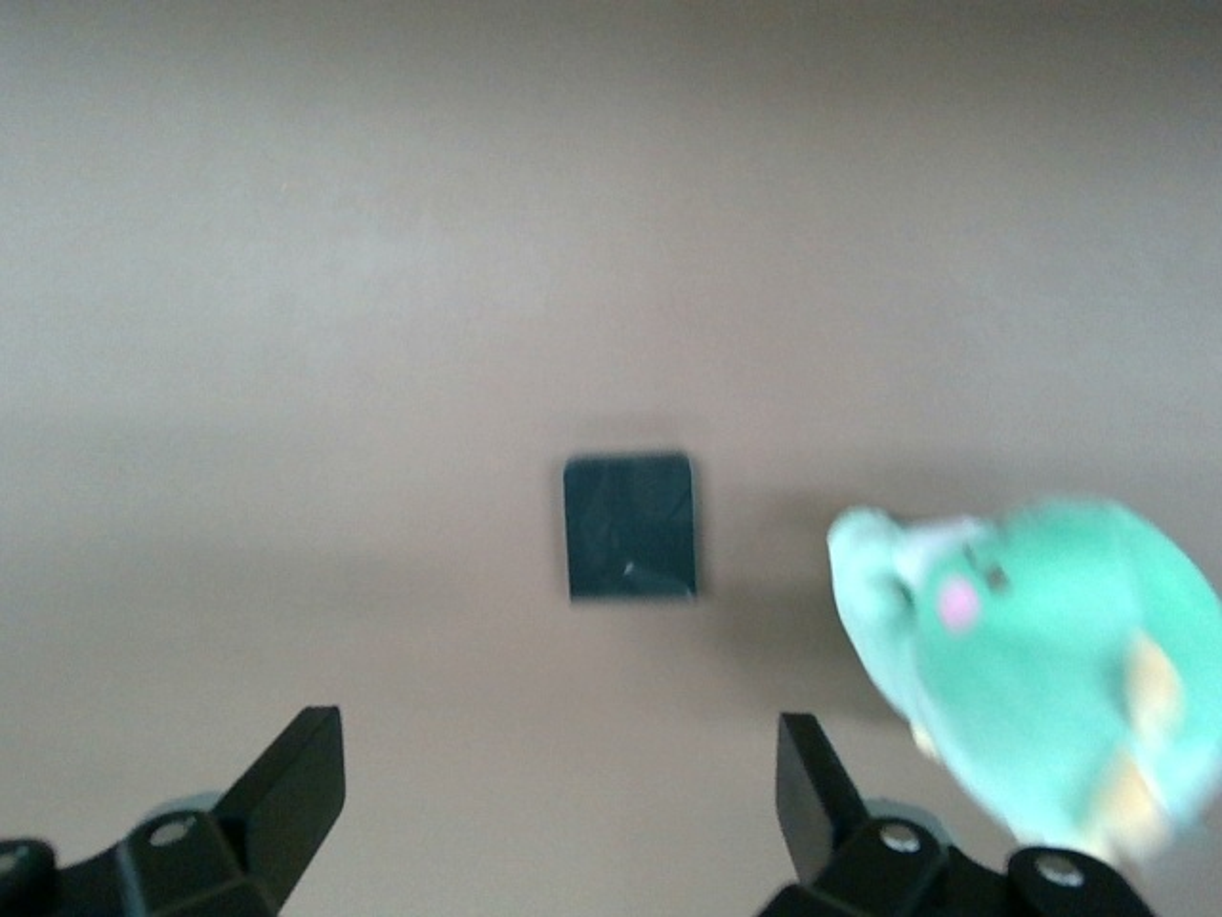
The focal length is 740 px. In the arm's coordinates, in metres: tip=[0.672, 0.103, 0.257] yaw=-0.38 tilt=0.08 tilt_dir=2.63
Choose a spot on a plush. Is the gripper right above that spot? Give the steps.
Plush: pixel (1041, 640)
Where the gripper would land: (630, 518)
Offset right in the picture ~ 0.151 m
Offset up in the picture ~ -0.013 m
Picture right, in the arm's axes = (cos(yaw), sin(yaw)) = (cos(-0.38), sin(-0.38)) = (0.929, -0.371)
Picture up, in the arm's axes = (-sin(yaw), cos(yaw)) = (0.371, 0.929)
Move = offset right * picture right + offset up * picture up = 0.151 * (0.929, -0.371) + (-0.013) * (0.371, 0.929) = (0.135, -0.068) m
Goal = tip + move = (0.672, 0.103) + (0.135, -0.068) = (0.807, 0.035) m
Length of the move = sqrt(0.135**2 + (-0.068)**2) = 0.151 m
Lined up (within 0.02 m)? 0.151 >= 0.02, so no
